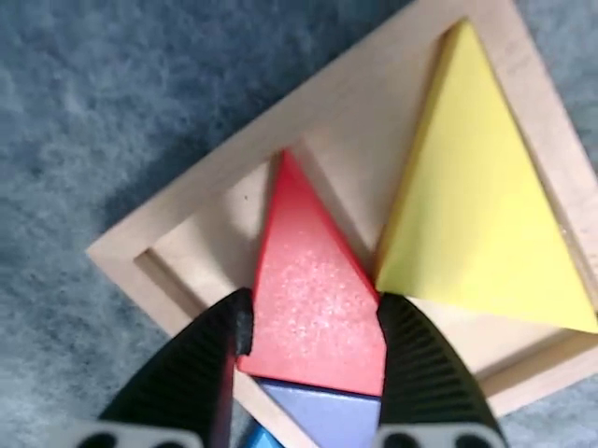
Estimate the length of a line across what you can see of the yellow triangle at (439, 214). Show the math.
True span ~ 4.3 cm
Edges: (380, 239), (536, 174)
Span in pixels = sqrt((536 - 380)**2 + (239 - 174)**2) = 169 px
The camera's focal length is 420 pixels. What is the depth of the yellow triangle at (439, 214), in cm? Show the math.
Distance = focal length * true span / span in pixels = 420 * 4.3 / 169 = 10.7 cm
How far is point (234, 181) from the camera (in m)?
0.108
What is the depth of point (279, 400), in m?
0.138
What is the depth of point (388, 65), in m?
0.099
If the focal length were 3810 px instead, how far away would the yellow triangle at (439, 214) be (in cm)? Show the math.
Distance = focal length * true span / span in pixels = 3810 * 4.3 / 169 = 96.9 cm
